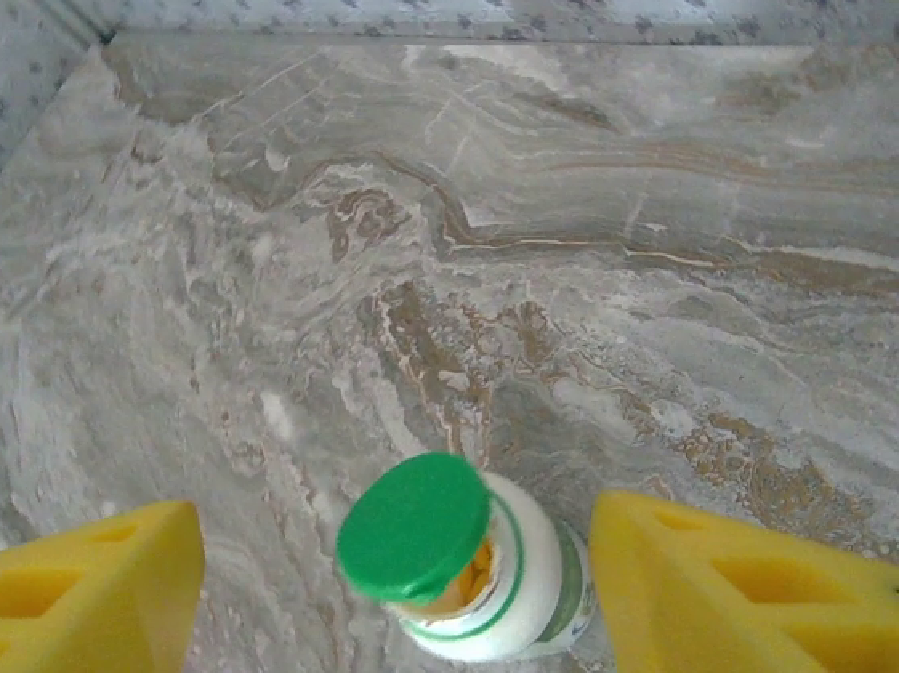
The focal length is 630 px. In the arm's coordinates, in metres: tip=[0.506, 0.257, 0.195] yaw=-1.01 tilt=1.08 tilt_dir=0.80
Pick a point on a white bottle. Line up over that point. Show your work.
White bottle: pixel (515, 596)
Going straight down, the gripper lands at: (524, 591)
Gap right in the image ≈ -0.002 m
Gap up in the image ≈ -0.001 m
Image right, in the arm's axes = (cos(yaw), sin(yaw)) = (cos(-1.01), sin(-1.01)) = (0.532, -0.847)
Image up, in the arm's axes = (-sin(yaw), cos(yaw)) = (0.847, 0.532)
Move = gap right × image right + gap up × image up = -0.002 × (0.532, -0.847) + (-0.001) × (0.847, 0.532) = (-0.002, 0.001) m
New position = tip + move = (0.506, 0.257) + (-0.002, 0.001) = (0.504, 0.258) m
Length of the move = √((-0.002)² + 0.001²) = 0.002 m
Lined up to begin with (within 0.02 m)? 0.002 < 0.02, so yes
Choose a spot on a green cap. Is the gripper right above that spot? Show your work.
Green cap: pixel (414, 526)
Going straight down, the gripper lands at: (524, 591)
Gap right in the image ≈ -0.018 m
Gap up in the image ≈ 0.013 m
Image right, in the arm's axes = (cos(yaw), sin(yaw)) = (cos(-1.01), sin(-1.01)) = (0.532, -0.847)
Image up, in the arm's axes = (-sin(yaw), cos(yaw)) = (0.847, 0.532)
Move = gap right × image right + gap up × image up = -0.018 × (0.532, -0.847) + 0.013 × (0.847, 0.532) = (0.001, 0.022) m
New position = tip + move = (0.506, 0.257) + (0.001, 0.022) = (0.507, 0.279) m
Length of the move = √(0.001² + 0.022²) = 0.022 m
Lined up (within 0.02 m)? 0.022 ≥ 0.02, so no
